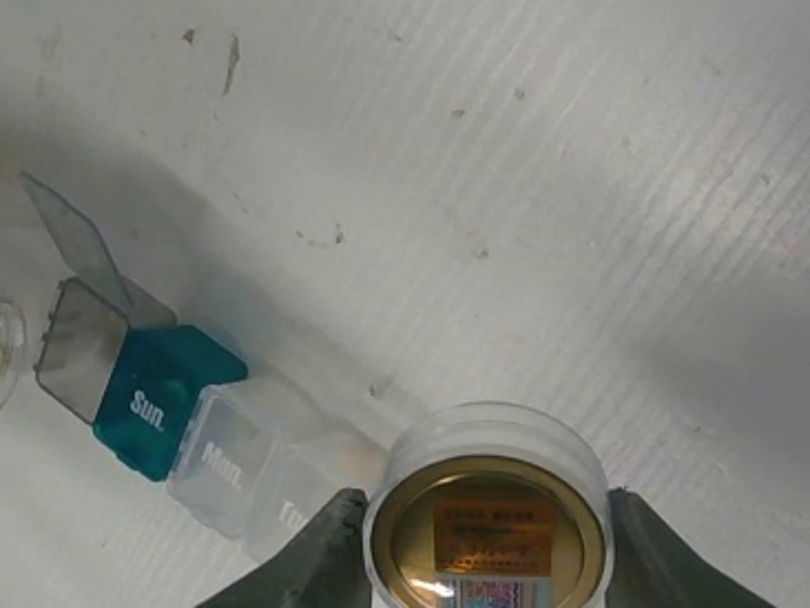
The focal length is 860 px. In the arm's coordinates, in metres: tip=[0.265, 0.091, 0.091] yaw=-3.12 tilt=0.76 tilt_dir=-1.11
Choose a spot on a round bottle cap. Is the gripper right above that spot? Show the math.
Round bottle cap: at (487, 511)
Where the gripper would land: (493, 508)
Error right in the image ≈ 0.006 m
Error up in the image ≈ 0.005 m
Image right, in the arm's axes = (cos(yaw), sin(yaw)) = (cos(-3.12), sin(-3.12)) = (-1.000, -0.022)
Image up, in the arm's axes = (-sin(yaw), cos(yaw)) = (0.022, -1.000)
Move = error right × image right + error up × image up = 0.006 × (-1.000, -0.022) + 0.005 × (0.022, -1.000) = (-0.006, -0.005) m
Goal = tip + move = (0.265, 0.091) + (-0.006, -0.005) = (0.259, 0.086) m
Length of the move = √((-0.006)² + (-0.005)²) = 0.008 m
Lined up (within 0.02 m)? 0.008 < 0.02, so yes
